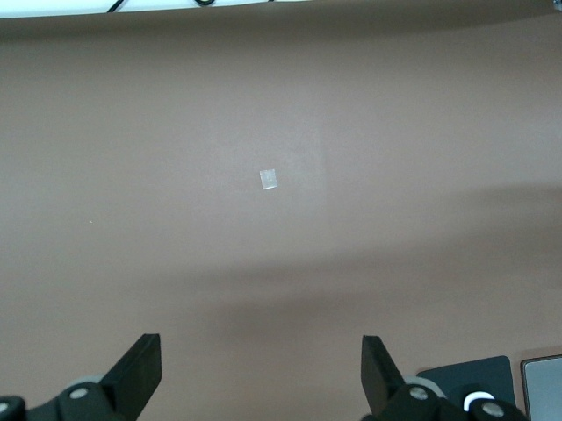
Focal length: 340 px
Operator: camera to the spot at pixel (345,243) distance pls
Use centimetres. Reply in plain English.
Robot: The distance from the camera to the spot at pixel (345,243) is 55.6 centimeters.
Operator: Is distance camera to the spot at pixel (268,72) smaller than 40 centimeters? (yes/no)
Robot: No.
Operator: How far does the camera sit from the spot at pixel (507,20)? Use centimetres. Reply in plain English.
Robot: The picture puts the spot at pixel (507,20) at a depth of 55.6 centimeters.
